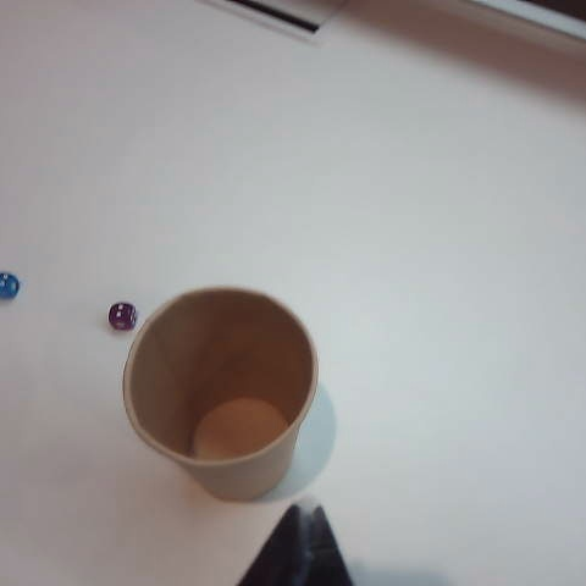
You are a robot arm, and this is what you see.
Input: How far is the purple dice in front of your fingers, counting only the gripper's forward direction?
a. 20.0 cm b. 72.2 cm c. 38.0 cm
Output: a. 20.0 cm
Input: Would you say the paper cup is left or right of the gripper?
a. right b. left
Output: b. left
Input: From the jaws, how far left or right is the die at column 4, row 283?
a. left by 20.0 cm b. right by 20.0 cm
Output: a. left by 20.0 cm
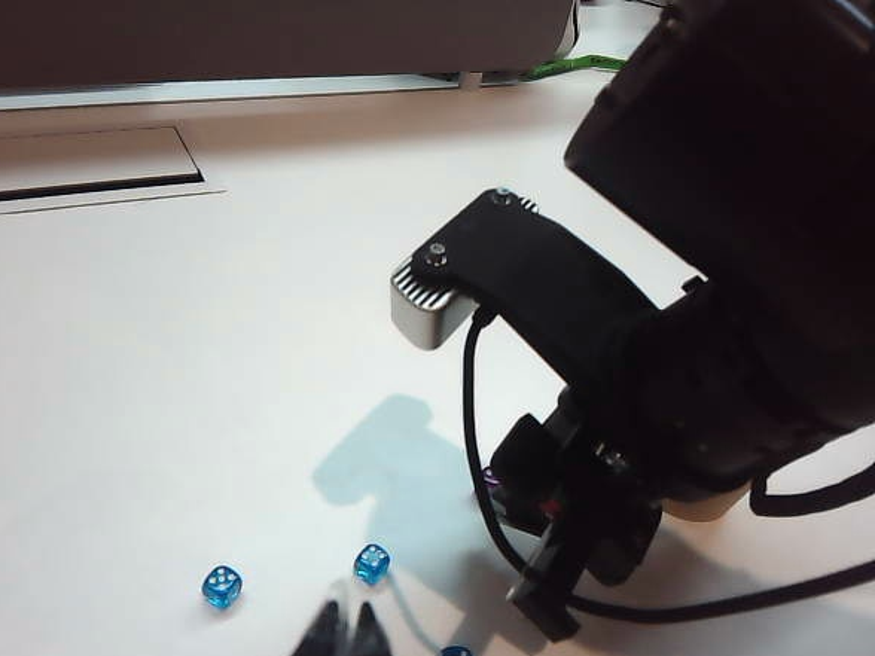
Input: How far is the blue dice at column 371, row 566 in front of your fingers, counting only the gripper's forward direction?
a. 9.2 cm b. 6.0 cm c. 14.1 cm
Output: c. 14.1 cm
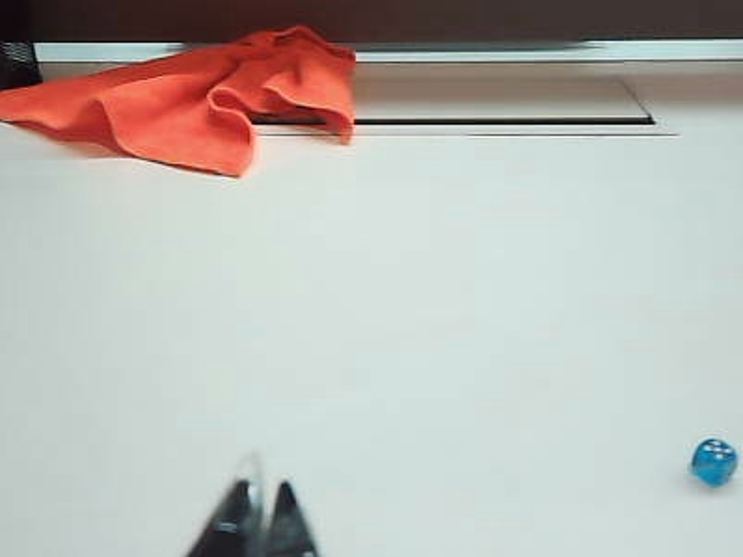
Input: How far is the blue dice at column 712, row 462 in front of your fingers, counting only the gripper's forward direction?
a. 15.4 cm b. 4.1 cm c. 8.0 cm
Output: a. 15.4 cm
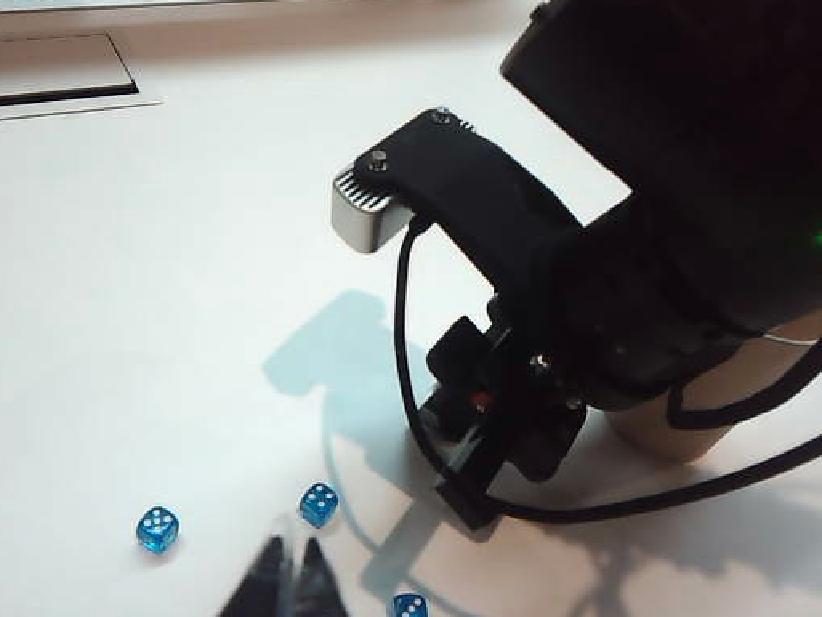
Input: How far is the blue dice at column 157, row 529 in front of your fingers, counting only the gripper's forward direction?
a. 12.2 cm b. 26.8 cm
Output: a. 12.2 cm
